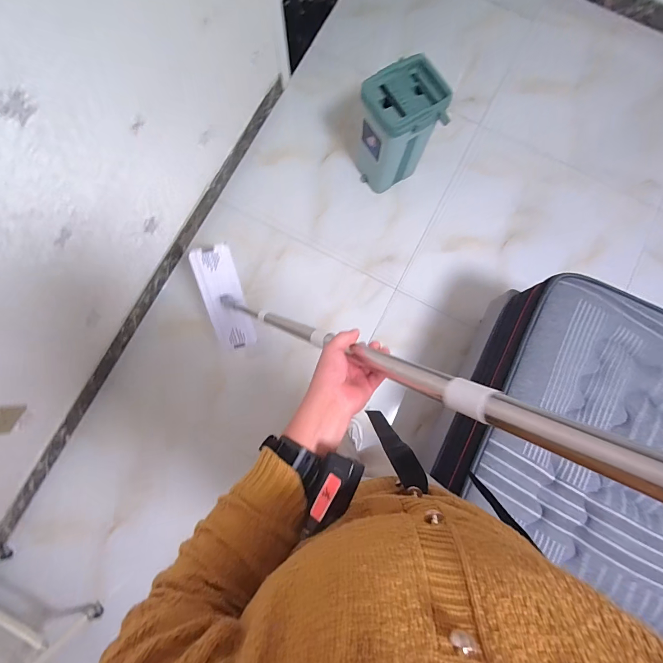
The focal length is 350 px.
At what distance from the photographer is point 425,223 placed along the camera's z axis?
4.415ft

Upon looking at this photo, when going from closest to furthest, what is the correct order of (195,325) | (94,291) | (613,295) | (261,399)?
1. (613,295)
2. (94,291)
3. (195,325)
4. (261,399)

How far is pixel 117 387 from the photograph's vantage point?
3.922 feet

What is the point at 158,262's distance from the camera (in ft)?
3.850

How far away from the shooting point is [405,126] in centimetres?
104.0

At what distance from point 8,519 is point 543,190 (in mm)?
2210

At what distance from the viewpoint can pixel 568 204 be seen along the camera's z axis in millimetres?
1380

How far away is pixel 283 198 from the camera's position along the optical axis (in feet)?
4.690

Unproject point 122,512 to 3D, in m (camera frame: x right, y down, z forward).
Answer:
(-0.715, 0.619, 1.203)

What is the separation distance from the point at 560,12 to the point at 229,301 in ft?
5.899

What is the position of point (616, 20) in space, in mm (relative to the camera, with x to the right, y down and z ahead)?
(1189, -1296, 1464)

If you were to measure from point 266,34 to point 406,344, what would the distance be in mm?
1147

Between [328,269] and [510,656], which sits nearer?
[510,656]

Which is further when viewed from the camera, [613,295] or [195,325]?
[195,325]

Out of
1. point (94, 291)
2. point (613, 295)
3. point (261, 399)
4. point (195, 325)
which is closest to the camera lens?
point (613, 295)

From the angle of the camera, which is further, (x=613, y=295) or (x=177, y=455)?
(x=177, y=455)

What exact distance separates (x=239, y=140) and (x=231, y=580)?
4.602ft

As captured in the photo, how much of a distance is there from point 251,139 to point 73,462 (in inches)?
52.80

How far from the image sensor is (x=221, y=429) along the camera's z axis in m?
1.254

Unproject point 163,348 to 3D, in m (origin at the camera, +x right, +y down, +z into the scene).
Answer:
(-0.552, 0.057, 1.150)

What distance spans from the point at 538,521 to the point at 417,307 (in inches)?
29.46

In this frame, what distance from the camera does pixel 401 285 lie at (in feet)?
4.287

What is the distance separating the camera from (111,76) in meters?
0.781
